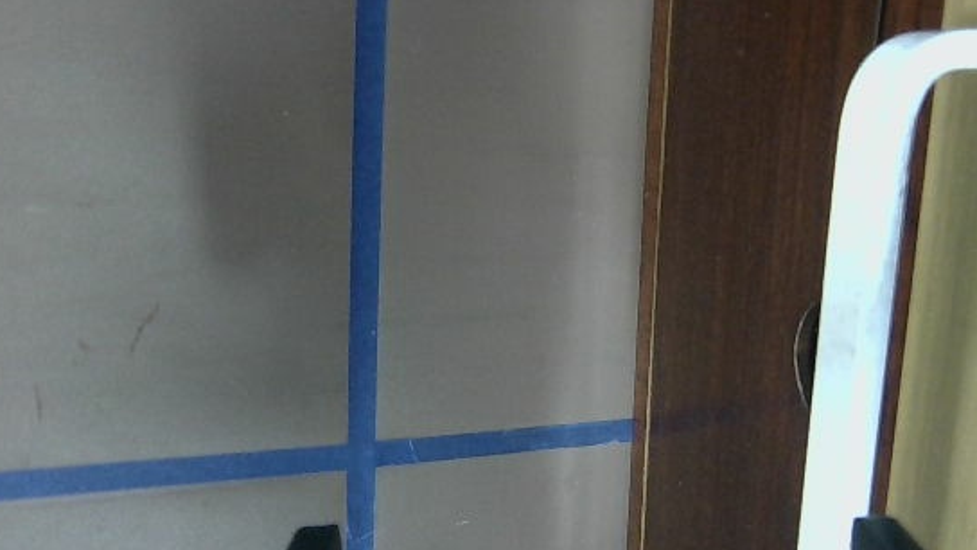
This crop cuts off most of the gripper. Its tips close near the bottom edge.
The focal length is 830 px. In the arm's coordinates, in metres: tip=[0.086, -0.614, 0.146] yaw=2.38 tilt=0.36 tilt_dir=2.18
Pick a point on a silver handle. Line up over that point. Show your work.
Silver handle: pixel (871, 345)
Where the gripper would land: (419, 333)
Error right in the picture ≈ 0.056 m
Error up in the picture ≈ 0.034 m
Picture right, in the arm's axes = (cos(yaw), sin(yaw)) = (cos(2.38), sin(2.38)) = (-0.724, 0.690)
Picture up, in the arm's axes = (-sin(yaw), cos(yaw)) = (-0.690, -0.724)
Move = error right × picture right + error up × picture up = 0.056 × (-0.724, 0.690) + 0.034 × (-0.690, -0.724) = (-0.064, 0.014) m
Goal = tip + move = (0.086, -0.614) + (-0.064, 0.014) = (0.022, -0.600) m
Length of the move = √((-0.064)² + 0.014²) = 0.066 m
Lined up to begin with (within 0.02 m)? 0.066 ≥ 0.02, so no
